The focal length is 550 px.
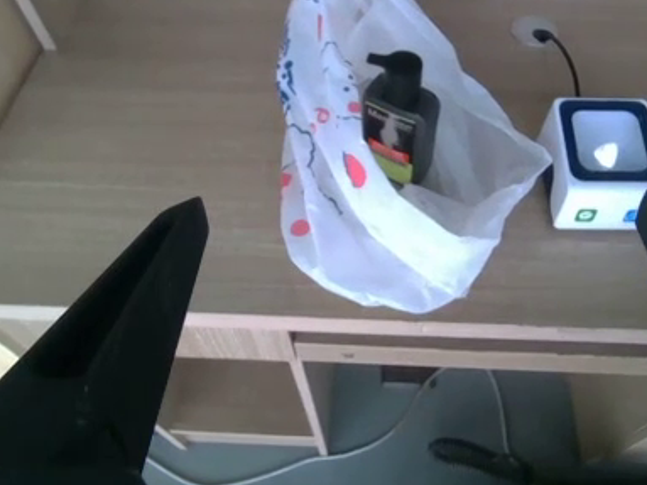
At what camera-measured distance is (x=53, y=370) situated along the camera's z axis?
0.281 feet

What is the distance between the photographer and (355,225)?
0.445 m

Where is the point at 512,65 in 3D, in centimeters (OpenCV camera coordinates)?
(21.2, -20.1, 62.3)

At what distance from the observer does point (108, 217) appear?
52.7 cm

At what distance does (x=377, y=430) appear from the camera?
108.2cm

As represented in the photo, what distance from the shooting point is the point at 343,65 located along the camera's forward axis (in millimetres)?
429

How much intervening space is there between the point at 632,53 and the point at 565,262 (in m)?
0.316

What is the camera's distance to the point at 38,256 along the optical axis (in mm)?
507

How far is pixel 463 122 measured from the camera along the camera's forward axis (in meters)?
0.541

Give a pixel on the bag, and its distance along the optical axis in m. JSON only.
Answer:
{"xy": [387, 210], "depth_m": 0.406}

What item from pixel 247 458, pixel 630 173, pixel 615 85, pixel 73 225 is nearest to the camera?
pixel 630 173

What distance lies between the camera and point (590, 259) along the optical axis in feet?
1.589

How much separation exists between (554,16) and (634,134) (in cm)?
25.9

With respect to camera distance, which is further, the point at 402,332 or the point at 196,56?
the point at 196,56

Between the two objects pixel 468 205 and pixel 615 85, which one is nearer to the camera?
pixel 468 205

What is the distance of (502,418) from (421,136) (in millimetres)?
792

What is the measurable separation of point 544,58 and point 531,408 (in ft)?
2.367

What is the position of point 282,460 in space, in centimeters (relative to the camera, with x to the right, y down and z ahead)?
(-7.8, 40.7, 106.5)
